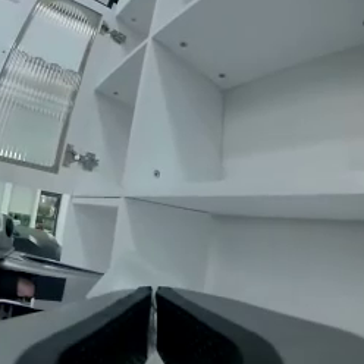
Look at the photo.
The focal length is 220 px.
How far into the scene is the spot at pixel <150, 240>, counting from the camera, in inches? Roughly is fine.
Answer: about 15 inches
I'd like the distance from the camera to the spot at pixel <339, 307>. Use inches. Roughly is fine.
Answer: about 12 inches
Judge whether the spot at pixel <354, 175> lies more than 4 inches away from the camera. Yes or no?
Answer: yes
What is the depth value of the spot at pixel <307, 254>, in inches? Roughly is fine.
Answer: about 14 inches
